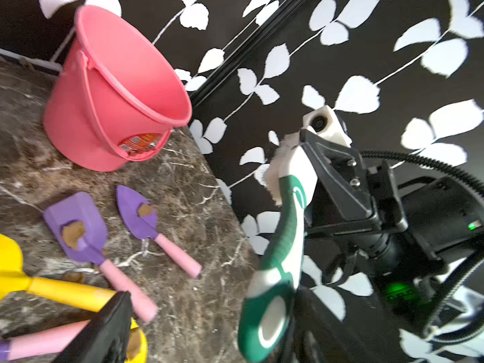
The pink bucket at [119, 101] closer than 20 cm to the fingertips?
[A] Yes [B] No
[B]
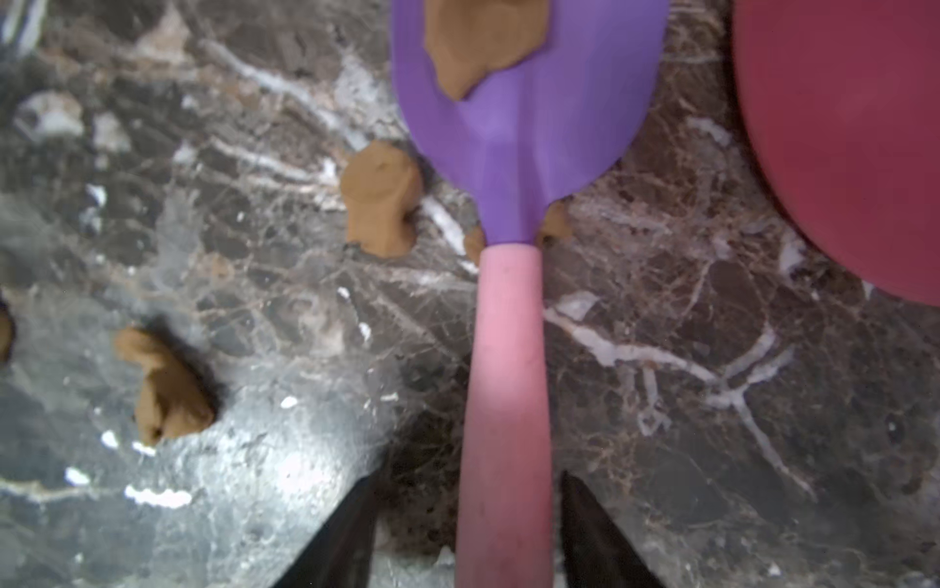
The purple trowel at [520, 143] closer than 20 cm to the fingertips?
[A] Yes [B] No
[A]
